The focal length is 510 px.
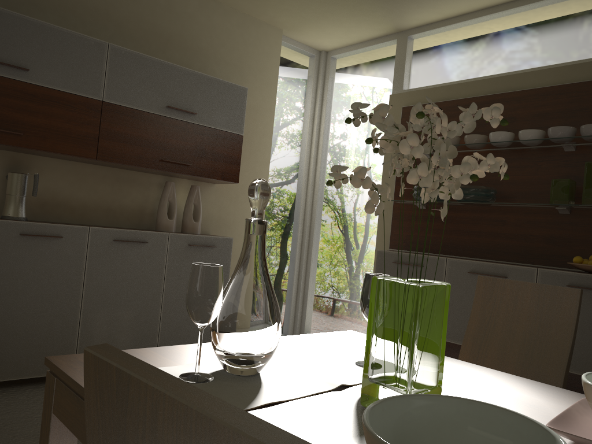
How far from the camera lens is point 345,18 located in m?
4.44

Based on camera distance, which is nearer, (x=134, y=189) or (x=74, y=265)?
(x=74, y=265)

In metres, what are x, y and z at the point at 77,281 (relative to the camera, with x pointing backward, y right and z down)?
(-3.34, -1.42, 0.39)

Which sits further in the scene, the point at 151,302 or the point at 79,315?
the point at 151,302

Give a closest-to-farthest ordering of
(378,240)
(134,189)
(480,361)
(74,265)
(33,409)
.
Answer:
(480,361)
(33,409)
(74,265)
(134,189)
(378,240)

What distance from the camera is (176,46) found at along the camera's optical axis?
4.10m

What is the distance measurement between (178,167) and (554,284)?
262cm

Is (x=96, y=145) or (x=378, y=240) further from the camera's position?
(x=378, y=240)

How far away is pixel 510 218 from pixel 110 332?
2.88m

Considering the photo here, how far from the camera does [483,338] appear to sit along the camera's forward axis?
180 cm

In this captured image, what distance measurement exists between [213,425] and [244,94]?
4083 mm

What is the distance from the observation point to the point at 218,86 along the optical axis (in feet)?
13.1

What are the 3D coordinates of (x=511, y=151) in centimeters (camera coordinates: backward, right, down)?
(-361, 152, -50)

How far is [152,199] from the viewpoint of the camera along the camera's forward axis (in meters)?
4.03

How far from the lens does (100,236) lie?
343cm

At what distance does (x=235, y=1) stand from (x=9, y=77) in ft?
6.64

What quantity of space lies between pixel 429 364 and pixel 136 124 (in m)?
3.09

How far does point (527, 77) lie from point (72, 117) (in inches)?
122

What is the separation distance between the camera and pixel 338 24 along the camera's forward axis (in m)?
4.59

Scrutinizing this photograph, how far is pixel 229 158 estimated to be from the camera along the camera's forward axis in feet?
13.4

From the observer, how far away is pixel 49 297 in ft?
10.6

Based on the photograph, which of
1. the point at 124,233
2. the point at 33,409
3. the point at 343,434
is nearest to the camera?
the point at 343,434

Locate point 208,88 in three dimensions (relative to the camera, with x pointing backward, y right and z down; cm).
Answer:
(-393, -67, -103)
